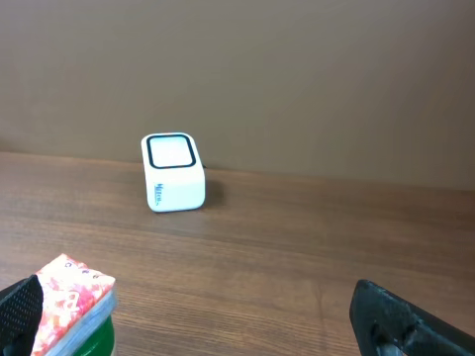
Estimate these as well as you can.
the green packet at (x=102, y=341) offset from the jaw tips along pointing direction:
6.4 cm
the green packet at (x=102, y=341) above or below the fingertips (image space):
below
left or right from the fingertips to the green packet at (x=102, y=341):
left
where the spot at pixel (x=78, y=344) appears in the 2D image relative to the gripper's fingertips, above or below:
below
